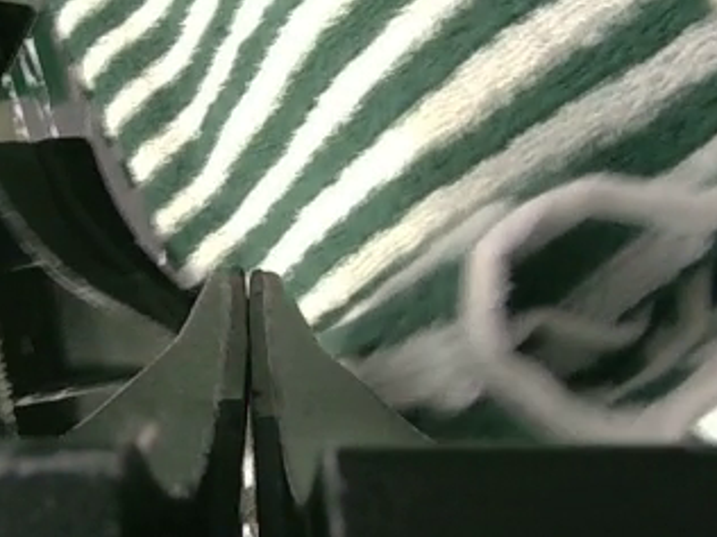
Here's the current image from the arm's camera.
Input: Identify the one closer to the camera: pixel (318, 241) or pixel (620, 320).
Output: pixel (620, 320)
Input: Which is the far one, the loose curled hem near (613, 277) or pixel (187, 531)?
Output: loose curled hem near (613, 277)
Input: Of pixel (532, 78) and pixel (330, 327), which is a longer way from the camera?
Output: pixel (330, 327)
